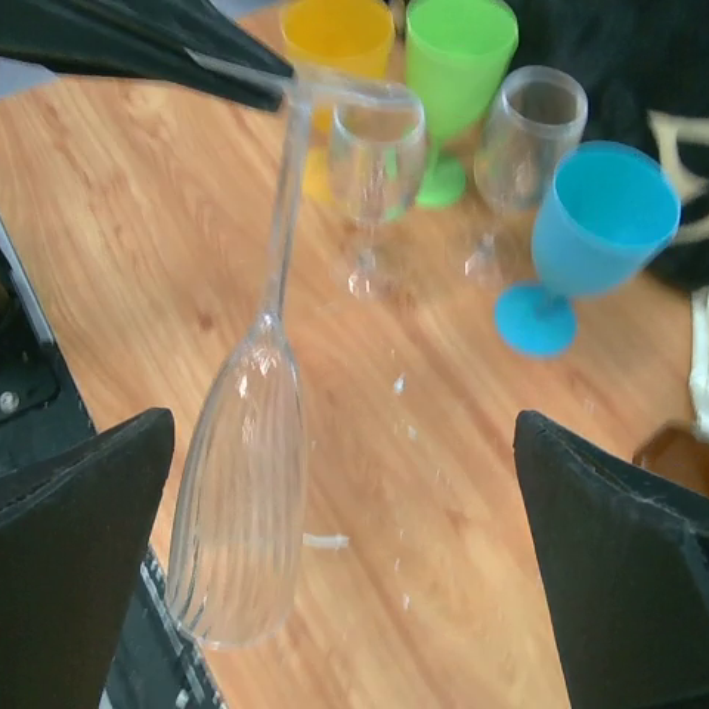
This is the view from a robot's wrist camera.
Q: If someone blew on the blue cup at (609, 214) from the side facing away from the middle of the photo, which way would it drift in the image, left or right?
A: Left.
Q: Would it be wrong to deny that the green cup at (461, 40) is to the left of the blue cup at (609, 214), from the camera's perspective?
A: Yes.
Q: A person stands in front of the camera, facing it. Which of their hands, left or right, is nearer to the green cup at (461, 40)?
A: Left.
